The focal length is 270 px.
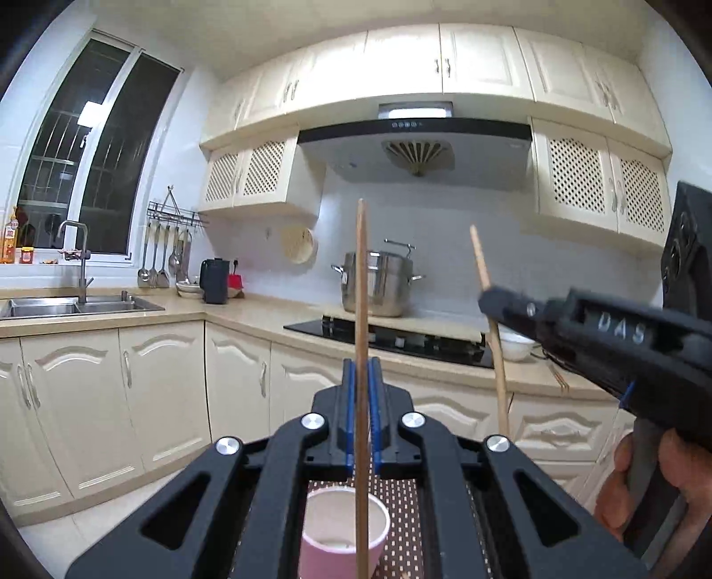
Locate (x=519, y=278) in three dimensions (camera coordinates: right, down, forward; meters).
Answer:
(0.749, -0.089, 1.110)

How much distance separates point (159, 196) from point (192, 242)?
1.289ft

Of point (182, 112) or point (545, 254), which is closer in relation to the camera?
point (545, 254)

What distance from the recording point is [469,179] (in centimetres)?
114.0

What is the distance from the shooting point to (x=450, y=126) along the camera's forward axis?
74.3cm

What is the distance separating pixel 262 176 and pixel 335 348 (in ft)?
3.26

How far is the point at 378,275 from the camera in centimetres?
100.5

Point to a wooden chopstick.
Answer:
(362, 311)

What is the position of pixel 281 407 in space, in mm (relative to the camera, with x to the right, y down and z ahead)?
(-284, 405, 924)

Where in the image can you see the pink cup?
[343,530]

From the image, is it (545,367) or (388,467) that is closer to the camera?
(388,467)

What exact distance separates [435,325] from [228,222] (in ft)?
5.03

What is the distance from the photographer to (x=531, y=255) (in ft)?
3.54

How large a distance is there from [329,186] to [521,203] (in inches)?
40.72

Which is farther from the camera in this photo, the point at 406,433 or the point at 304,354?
the point at 304,354

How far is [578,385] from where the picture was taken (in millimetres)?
570

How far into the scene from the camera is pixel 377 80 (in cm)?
90.1

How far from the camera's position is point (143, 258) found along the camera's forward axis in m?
1.19

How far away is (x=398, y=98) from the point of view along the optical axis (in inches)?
35.31
